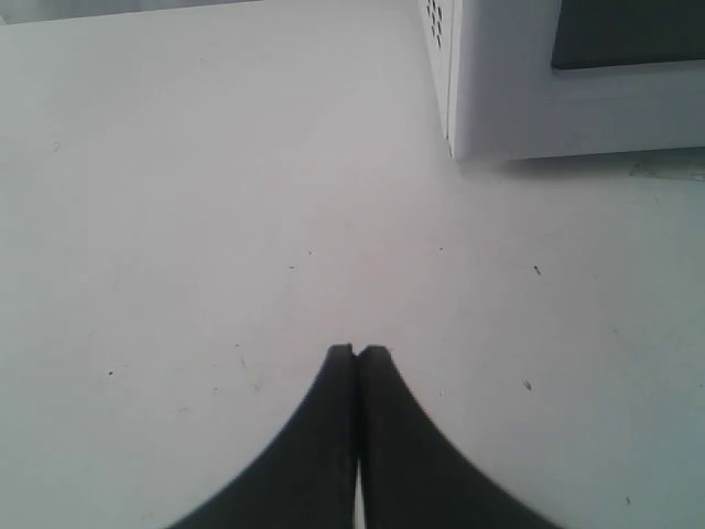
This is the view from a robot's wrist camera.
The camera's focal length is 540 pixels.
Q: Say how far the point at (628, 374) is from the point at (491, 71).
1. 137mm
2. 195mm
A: 2
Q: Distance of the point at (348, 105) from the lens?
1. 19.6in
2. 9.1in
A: 1
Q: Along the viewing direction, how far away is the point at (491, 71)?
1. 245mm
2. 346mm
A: 2
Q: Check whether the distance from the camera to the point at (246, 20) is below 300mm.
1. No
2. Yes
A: 1
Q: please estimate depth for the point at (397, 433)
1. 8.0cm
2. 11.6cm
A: 1
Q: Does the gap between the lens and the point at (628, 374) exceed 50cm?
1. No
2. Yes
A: 1
